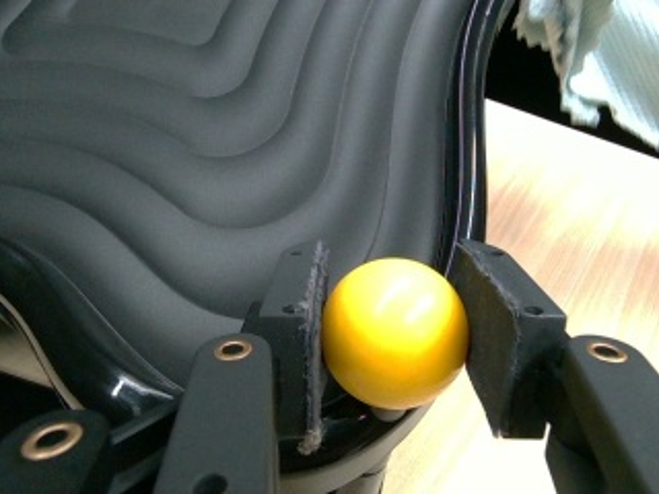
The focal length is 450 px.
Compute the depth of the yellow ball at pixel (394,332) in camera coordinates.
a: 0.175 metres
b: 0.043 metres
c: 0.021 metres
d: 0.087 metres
d: 0.087 metres
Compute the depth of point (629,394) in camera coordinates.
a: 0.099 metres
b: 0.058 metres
b: 0.058 metres
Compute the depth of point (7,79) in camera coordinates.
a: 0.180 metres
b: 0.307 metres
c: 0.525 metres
a: 0.180 metres
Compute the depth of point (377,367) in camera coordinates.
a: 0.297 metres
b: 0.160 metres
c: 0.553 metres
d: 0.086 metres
d: 0.086 metres
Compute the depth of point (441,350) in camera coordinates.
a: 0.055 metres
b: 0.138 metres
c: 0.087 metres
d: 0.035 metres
c: 0.087 metres
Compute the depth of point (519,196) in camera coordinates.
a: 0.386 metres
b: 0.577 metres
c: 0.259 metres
a: 0.386 metres
